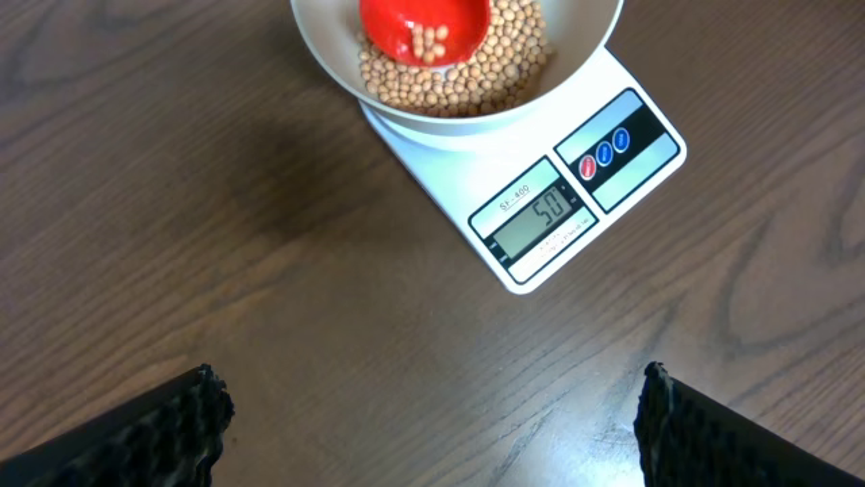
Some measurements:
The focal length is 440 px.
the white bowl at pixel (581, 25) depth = 240 millimeters
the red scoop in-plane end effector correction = Left by 22 millimeters / up by 76 millimeters
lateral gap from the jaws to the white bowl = Right by 80 millimeters
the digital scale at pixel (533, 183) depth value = 286 millimeters
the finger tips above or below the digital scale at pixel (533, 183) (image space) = Below
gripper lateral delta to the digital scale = Right by 63 millimeters
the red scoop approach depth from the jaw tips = 201 millimeters
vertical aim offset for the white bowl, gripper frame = Up by 74 millimeters
